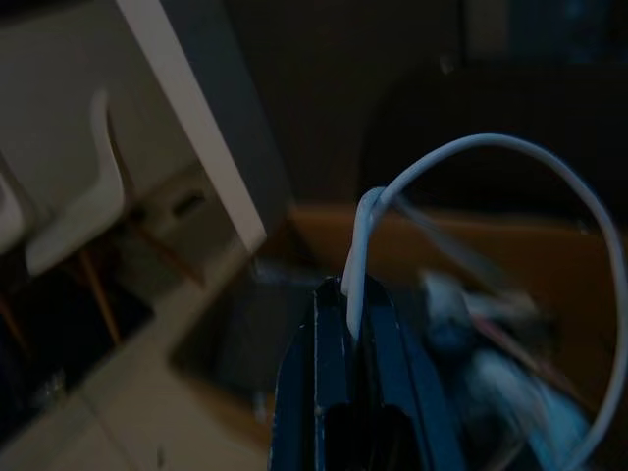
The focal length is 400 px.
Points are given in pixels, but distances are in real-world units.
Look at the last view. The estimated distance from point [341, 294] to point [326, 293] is 0.4 cm.
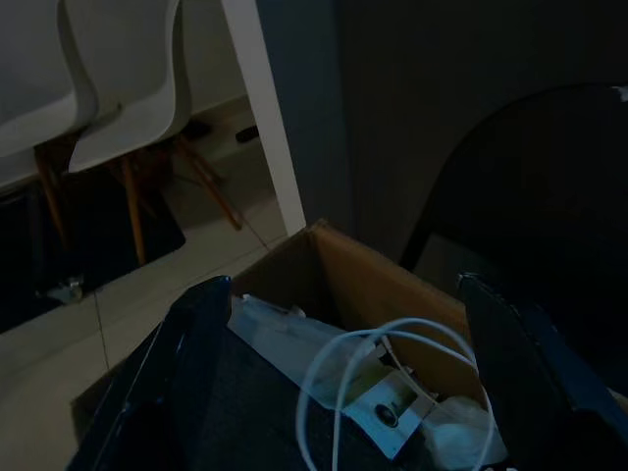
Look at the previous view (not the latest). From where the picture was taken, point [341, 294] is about 9.1 cm away.
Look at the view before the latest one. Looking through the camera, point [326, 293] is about 9.2 cm away.
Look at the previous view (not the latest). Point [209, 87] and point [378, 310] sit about 65.7 cm from each other.
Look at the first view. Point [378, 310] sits 8.4 cm from the camera.
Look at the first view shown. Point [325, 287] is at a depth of 9.4 cm.
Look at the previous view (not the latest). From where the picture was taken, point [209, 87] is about 66.0 cm away.
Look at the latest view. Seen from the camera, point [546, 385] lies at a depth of 6.9 cm.
